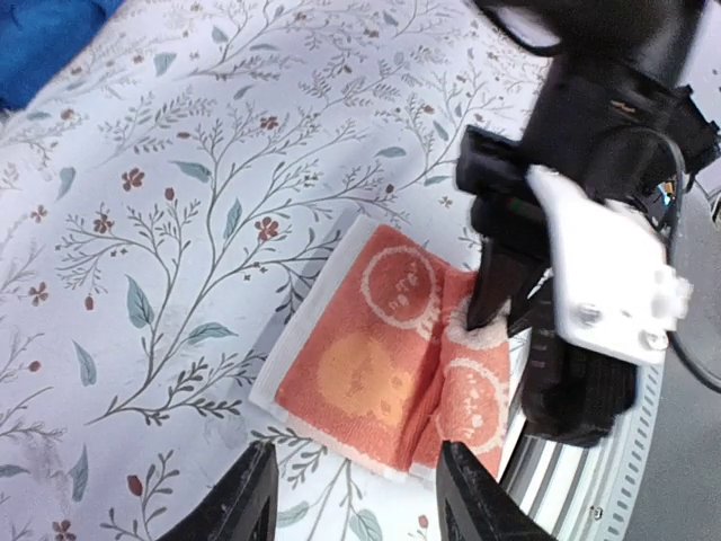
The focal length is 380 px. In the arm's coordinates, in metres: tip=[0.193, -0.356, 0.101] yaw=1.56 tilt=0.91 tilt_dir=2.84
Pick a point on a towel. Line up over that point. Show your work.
Towel: pixel (377, 361)
Where the gripper would land: (290, 440)
Error right in the image ~ 0.041 m
Error up in the image ~ 0.041 m
Image right, in the arm's axes = (cos(yaw), sin(yaw)) = (cos(1.56), sin(1.56)) = (0.011, 1.000)
Image up, in the arm's axes = (-sin(yaw), cos(yaw)) = (-1.000, 0.011)
Move = error right * image right + error up * image up = 0.041 * (0.011, 1.000) + 0.041 * (-1.000, 0.011) = (-0.041, 0.041) m
Target = tip + move = (0.193, -0.356) + (-0.041, 0.041) = (0.152, -0.315) m
Distance to move = sqrt((-0.041)**2 + 0.041**2) = 0.058 m
Already lined up (within 0.02 m)? 0.058 >= 0.02, so no
